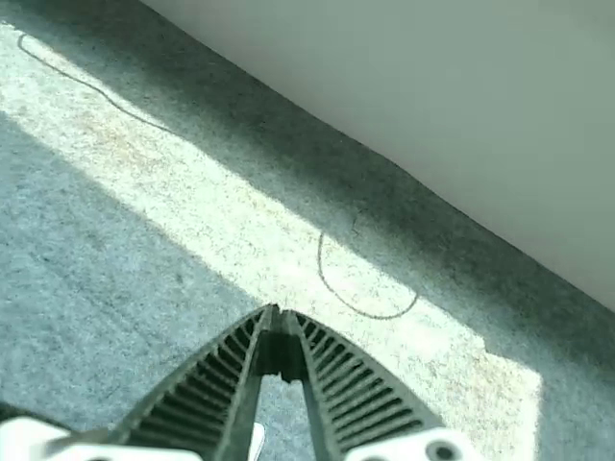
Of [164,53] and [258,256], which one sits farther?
[164,53]

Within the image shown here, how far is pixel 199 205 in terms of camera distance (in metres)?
0.327

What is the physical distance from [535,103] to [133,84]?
0.334 meters

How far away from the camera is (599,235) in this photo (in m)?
0.399

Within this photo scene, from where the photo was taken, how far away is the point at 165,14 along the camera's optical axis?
43.2 cm

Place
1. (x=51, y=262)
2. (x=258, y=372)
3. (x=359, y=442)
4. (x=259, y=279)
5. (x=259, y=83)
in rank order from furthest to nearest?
(x=259, y=83) → (x=259, y=279) → (x=51, y=262) → (x=258, y=372) → (x=359, y=442)

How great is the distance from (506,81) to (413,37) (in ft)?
0.274

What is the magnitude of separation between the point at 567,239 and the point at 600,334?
9.7 centimetres

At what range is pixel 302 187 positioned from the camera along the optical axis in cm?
37.7

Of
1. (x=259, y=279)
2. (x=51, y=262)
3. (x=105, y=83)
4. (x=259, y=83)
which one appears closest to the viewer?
(x=51, y=262)

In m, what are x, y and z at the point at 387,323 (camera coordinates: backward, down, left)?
(-0.334, 0.071, -0.052)

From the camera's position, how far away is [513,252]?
435mm

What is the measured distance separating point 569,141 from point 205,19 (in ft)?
1.146

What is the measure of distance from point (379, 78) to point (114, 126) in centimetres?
22.8

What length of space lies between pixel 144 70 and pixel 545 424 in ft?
1.449

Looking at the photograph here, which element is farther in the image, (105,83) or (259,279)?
(105,83)

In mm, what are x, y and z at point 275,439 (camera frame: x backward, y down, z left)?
(-258, 124, 27)

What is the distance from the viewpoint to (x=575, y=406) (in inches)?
14.08

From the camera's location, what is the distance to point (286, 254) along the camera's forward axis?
33.3 centimetres

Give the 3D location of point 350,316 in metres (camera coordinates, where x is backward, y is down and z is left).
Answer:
(-0.324, 0.064, -0.022)

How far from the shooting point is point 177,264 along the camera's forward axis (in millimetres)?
295

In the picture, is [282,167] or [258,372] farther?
[282,167]

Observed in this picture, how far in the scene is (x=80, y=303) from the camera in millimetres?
258
